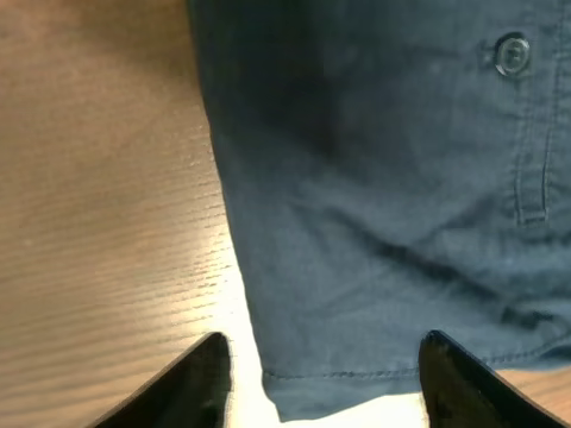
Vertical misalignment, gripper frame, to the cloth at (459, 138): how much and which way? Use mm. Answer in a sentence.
On the wrist cam picture, the cloth is away from where the fingers aim, vertically, by 24 mm up.
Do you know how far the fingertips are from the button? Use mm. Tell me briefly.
Straight-line range from the fingertips to the button: 160 mm.
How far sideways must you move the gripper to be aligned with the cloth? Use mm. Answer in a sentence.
Laterally, the cloth lies away from the gripper tips by 64 mm right.
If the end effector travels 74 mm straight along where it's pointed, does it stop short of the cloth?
yes
